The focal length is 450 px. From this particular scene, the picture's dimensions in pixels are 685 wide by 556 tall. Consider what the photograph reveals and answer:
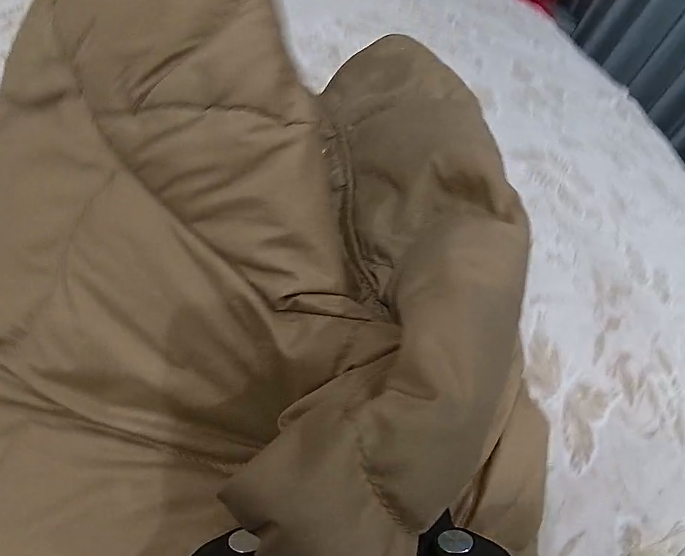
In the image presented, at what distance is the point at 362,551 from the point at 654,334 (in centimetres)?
47.3

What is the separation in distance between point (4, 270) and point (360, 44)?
1.870 feet

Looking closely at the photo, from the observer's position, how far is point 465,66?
2.178ft

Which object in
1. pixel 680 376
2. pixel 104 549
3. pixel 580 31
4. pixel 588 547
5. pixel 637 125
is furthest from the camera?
pixel 580 31

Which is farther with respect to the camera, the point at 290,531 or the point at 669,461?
the point at 669,461

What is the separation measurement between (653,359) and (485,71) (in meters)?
0.530

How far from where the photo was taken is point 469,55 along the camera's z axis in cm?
70.4

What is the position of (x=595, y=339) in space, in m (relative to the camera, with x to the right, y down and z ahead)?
(0.230, 0.050, 0.365)

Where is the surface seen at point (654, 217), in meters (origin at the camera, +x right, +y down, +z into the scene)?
(0.478, -0.111, 0.579)

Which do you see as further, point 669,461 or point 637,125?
point 637,125

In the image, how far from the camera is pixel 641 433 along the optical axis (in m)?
0.312

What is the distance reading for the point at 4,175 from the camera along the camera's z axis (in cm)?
17.9

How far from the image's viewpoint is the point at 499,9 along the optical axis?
1.084m

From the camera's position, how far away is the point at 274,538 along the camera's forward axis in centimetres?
6.7

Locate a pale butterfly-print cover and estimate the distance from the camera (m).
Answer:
(610, 233), 0.492 m

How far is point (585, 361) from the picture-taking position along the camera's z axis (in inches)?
13.52

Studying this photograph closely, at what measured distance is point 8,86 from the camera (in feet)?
0.597

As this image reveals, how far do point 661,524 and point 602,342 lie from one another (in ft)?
0.584

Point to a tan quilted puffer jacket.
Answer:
(180, 233)
